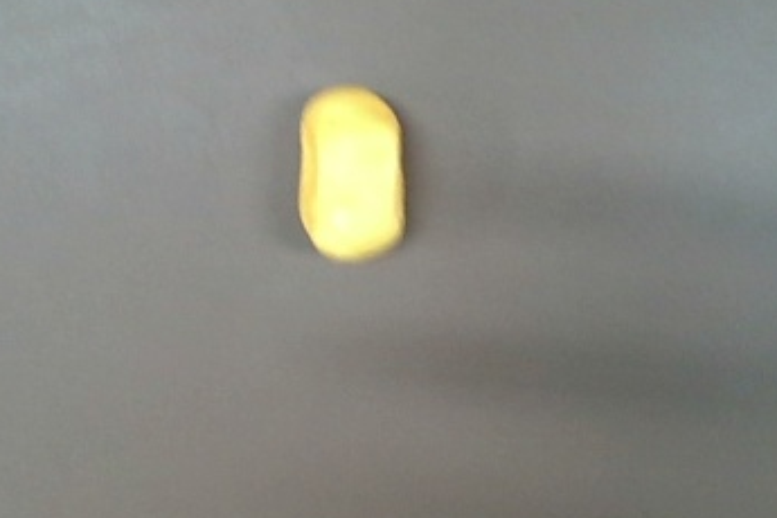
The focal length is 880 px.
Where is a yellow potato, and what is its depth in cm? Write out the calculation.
Position in the image: (352, 138)
Edge pixels: (352, 86), (352, 260)
Apparent size = 260 - 86 = 174 px
Real size ≈ 8.8 cm
Depth = focal length * real size / apparent size = 880 * 8.8 / 174 = 44.5 cm
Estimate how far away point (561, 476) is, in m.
0.52
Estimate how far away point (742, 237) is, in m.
0.48
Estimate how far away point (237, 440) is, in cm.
52.2
